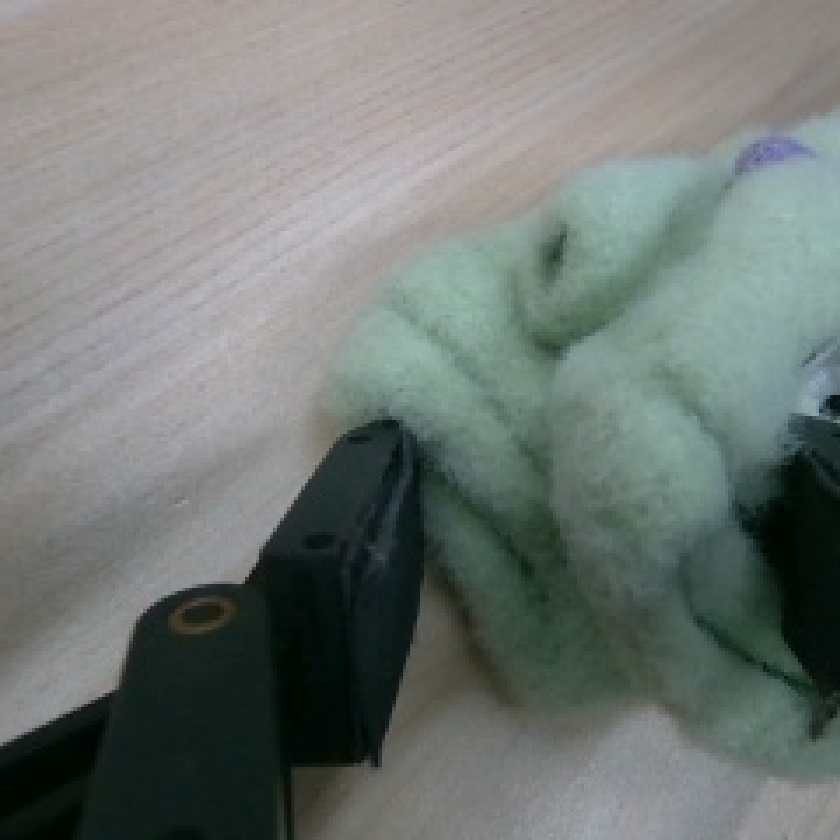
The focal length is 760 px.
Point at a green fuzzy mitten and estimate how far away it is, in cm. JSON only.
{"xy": [593, 351], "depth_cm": 8.1}
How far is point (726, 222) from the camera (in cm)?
8.5
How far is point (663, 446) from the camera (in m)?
0.083
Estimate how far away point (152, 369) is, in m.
0.100
